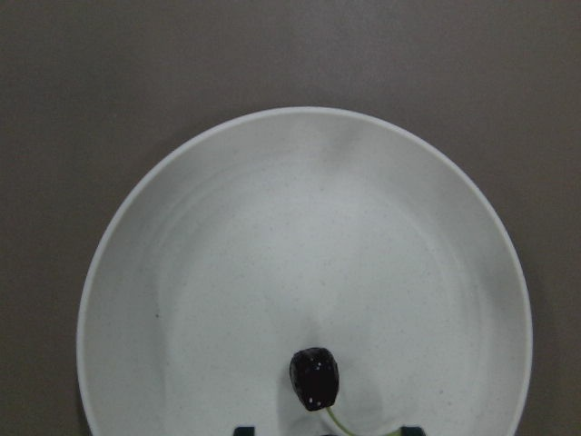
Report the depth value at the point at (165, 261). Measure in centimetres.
19.4
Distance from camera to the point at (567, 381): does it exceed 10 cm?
yes
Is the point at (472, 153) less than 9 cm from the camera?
no
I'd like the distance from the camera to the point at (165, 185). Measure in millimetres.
185
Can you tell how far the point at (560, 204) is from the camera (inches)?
9.1
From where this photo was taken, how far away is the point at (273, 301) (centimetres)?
20.2
